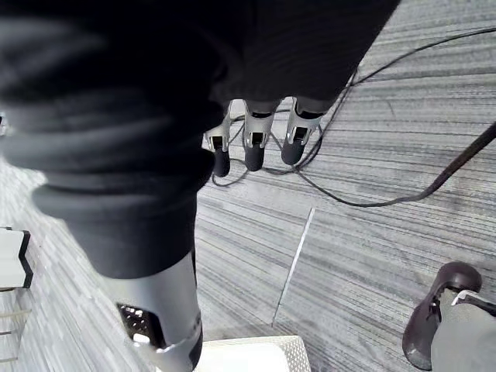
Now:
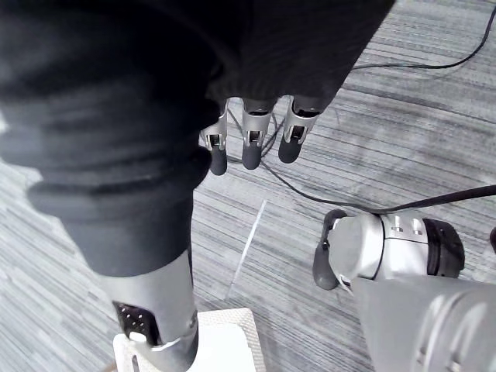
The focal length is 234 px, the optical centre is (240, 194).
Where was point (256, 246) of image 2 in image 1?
[305, 260]
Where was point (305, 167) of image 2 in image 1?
[358, 167]
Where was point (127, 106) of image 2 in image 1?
on the gripper
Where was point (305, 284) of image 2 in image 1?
[371, 306]
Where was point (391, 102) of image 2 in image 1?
[457, 79]
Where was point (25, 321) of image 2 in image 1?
[97, 337]
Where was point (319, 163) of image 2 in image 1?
[375, 160]
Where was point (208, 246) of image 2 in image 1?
[254, 262]
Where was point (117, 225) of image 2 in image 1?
on the gripper
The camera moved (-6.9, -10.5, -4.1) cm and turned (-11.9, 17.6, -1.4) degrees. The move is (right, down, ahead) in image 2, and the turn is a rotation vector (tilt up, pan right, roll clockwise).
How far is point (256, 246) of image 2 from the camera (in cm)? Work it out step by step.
Match in image 1: (305, 260)
Lens distortion: small
Without the rotation = (305, 260) rotated by (11.9, -17.6, 1.4) degrees = (229, 209)
Disparity in y = 209 − 246 = -37 px
Pixels from centre = 209 − 194 = 15 px
Depth = (focal length × move down − pixels from centre × move ahead) / disparity = (234 × (-10.5) − 15 × (-4.1)) / (-37) = (-2457 − (-61.5)) / (-37) = -2395.5 / (-37) = 64.7 cm
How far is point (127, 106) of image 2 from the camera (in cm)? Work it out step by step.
Match in image 1: it moves with the camera, so can't triangulate
Estimated depth ≈ 4.3 cm
